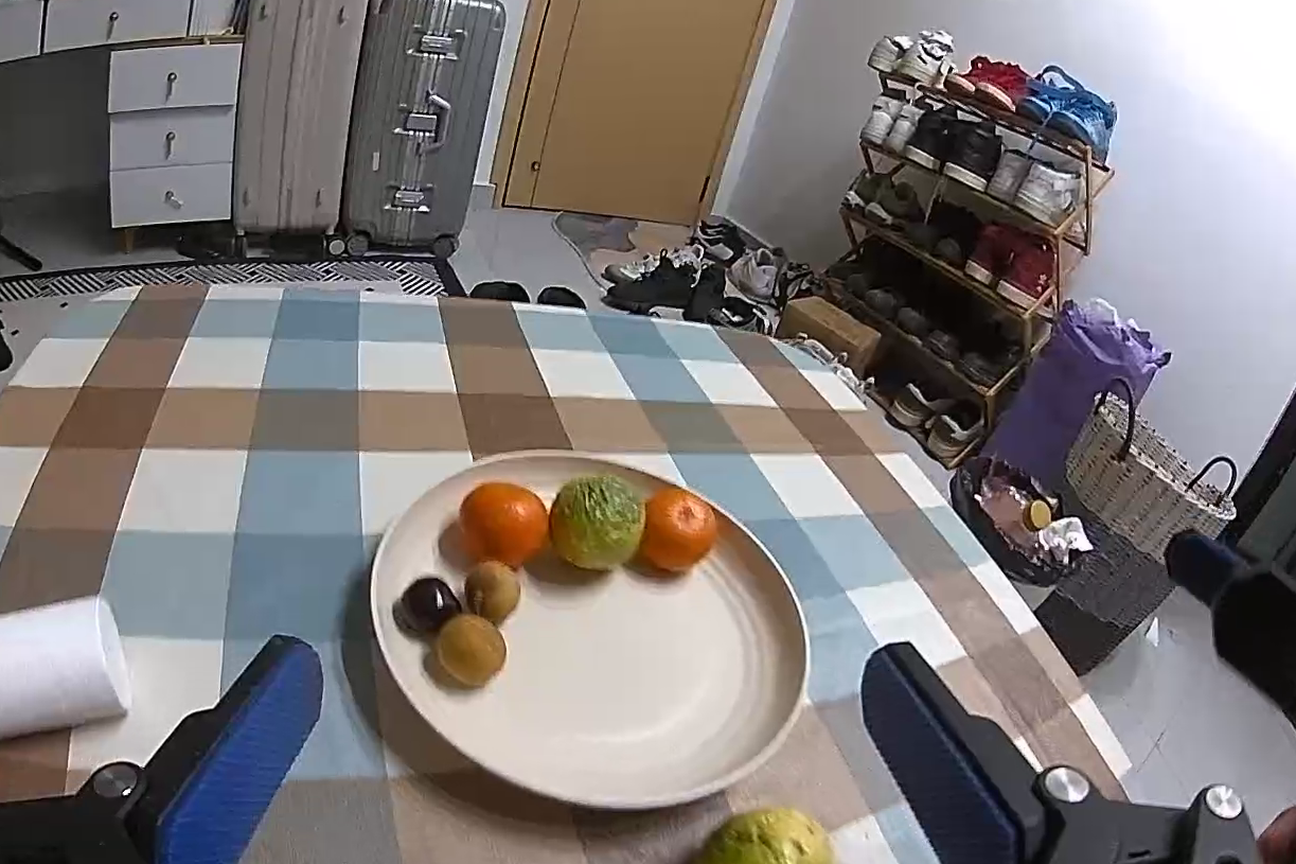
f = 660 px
If someone slid the green fruit near (595, 522) over to the cream plate near (639, 711), would it travel up or down in the frame?
down

Does the green fruit near (595, 522) have a width below 0.08 m? True or false?
true

